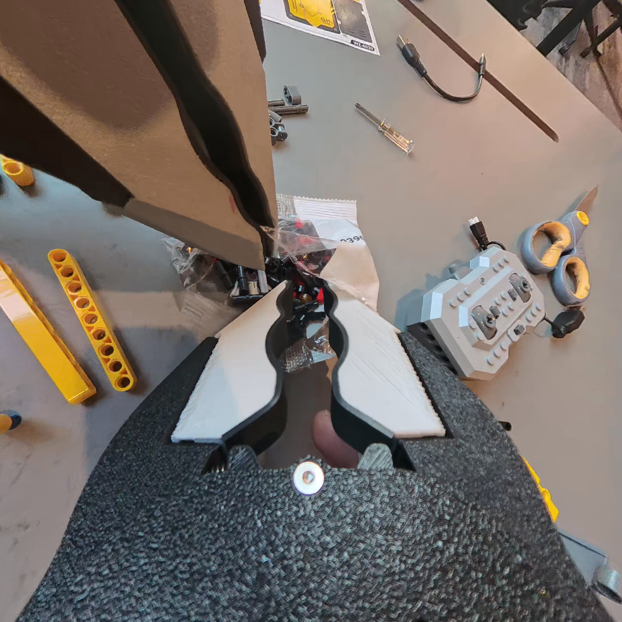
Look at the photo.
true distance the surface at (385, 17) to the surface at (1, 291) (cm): 40.0
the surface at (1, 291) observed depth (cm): 10.8
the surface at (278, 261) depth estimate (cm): 13.9
